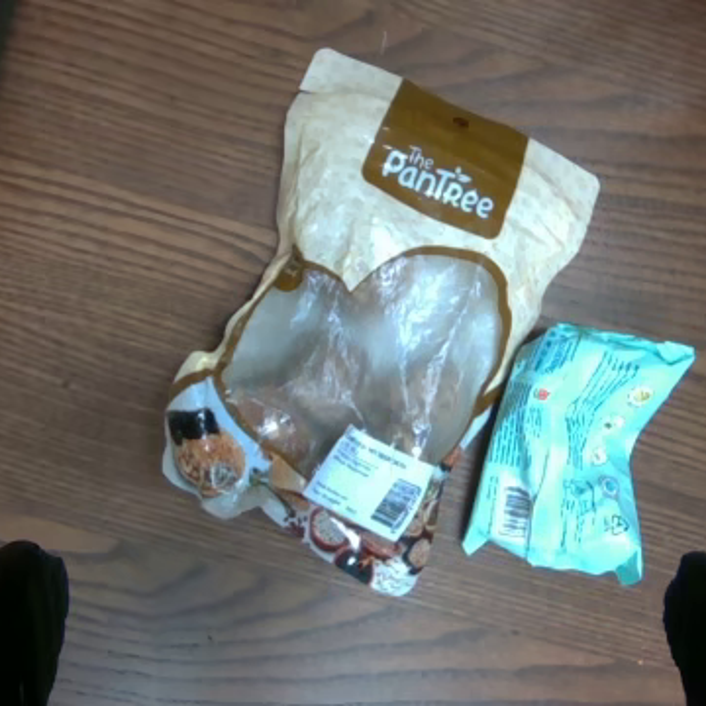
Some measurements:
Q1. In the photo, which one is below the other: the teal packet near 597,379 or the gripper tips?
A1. the gripper tips

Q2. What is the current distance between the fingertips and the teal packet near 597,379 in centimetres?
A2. 22.0

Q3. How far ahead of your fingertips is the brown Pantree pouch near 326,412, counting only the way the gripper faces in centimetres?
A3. 16.6

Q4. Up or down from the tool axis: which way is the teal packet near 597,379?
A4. down

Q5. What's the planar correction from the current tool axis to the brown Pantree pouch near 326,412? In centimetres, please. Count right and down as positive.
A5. -1.5, 7.2

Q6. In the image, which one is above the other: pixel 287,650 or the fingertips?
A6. the fingertips

